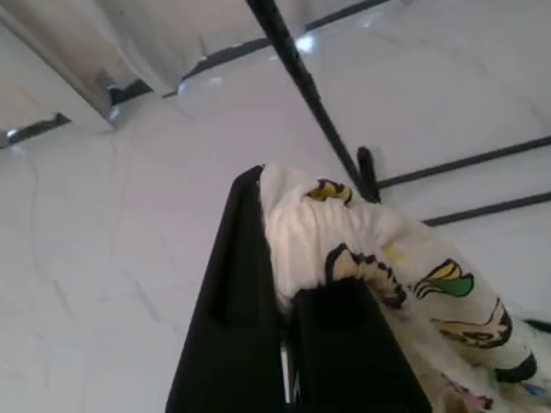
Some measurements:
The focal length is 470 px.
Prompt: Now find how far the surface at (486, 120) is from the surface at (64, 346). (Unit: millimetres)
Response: 1395 millimetres

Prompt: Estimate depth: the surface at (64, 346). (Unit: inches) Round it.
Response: 56 inches

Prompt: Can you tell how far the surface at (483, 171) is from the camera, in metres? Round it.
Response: 1.17 metres

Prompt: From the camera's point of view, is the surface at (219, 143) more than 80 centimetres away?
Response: yes

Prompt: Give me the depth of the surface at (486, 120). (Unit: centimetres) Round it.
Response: 123 centimetres

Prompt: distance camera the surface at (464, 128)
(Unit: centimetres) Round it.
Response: 125 centimetres

